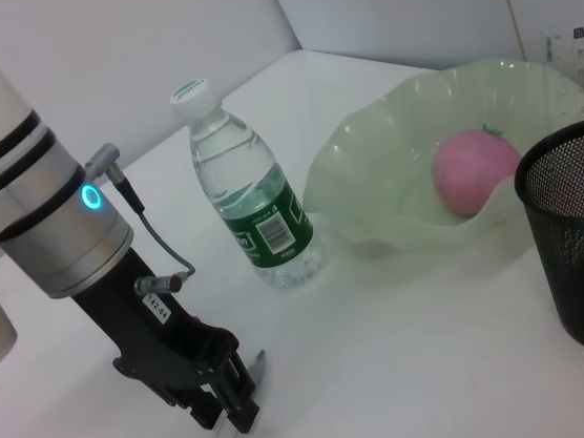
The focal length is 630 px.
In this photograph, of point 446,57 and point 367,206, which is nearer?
point 367,206

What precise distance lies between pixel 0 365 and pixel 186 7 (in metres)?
0.50

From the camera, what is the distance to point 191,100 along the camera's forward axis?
43.4 centimetres

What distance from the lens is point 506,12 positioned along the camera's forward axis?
1.855 ft

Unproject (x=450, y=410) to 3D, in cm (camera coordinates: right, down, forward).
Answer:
(9.1, 11.0, 36.7)

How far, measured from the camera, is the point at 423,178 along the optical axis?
544 millimetres

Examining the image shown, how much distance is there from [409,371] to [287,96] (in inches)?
19.85

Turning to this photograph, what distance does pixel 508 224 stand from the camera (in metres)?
0.46

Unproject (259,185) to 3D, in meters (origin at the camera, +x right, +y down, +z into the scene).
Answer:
(-0.024, -0.025, 0.467)

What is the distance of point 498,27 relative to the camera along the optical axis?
586mm

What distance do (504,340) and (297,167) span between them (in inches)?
13.07

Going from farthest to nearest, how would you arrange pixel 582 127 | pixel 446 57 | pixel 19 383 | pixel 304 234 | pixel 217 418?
pixel 446 57 > pixel 19 383 > pixel 304 234 > pixel 217 418 > pixel 582 127

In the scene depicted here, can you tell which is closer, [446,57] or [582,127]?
[582,127]

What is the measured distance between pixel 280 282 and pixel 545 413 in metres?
0.23

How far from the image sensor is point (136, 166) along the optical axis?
870mm

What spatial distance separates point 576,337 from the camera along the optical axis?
0.36 m

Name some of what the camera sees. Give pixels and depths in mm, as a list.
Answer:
- peach (476, 172): 447 mm
- fruit plate (372, 190): 549 mm
- bottle (247, 200): 468 mm

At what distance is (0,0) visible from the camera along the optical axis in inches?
29.53
